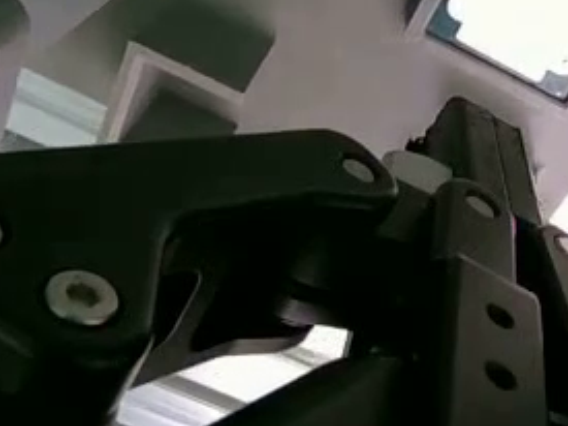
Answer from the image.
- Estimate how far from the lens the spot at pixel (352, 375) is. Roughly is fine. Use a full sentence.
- From the lens, the spot at pixel (352, 375) is about 9 centimetres away.
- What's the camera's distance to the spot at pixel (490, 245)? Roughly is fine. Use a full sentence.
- The spot at pixel (490, 245) is at a depth of 11 centimetres.
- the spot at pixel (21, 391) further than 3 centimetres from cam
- yep
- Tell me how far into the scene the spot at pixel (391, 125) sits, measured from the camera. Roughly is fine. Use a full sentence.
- The spot at pixel (391, 125) appears at a camera distance of 26 centimetres.
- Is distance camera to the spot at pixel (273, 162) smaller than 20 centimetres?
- yep
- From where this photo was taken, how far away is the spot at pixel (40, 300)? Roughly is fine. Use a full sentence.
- The spot at pixel (40, 300) has a depth from the camera of 8 centimetres.
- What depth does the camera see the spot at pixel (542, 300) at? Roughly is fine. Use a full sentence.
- The estimated depth of the spot at pixel (542, 300) from the camera is 12 centimetres.
